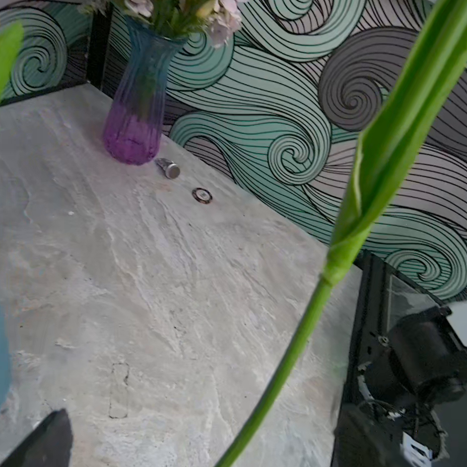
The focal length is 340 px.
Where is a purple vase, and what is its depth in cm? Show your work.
Location: (136, 128)
Opposite edges: (122, 162), (154, 32)
Apparent span = √((154 − 122)² + (162 − 32)²) = 134 px
Actual span ≈ 22.2 cm
Distance from the camera = focal length × actual span / apparent span = 340 × 22.2 / 134 = 56.3 cm
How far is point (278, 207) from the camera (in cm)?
78.8
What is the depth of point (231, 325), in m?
0.484
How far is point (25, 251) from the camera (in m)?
0.444
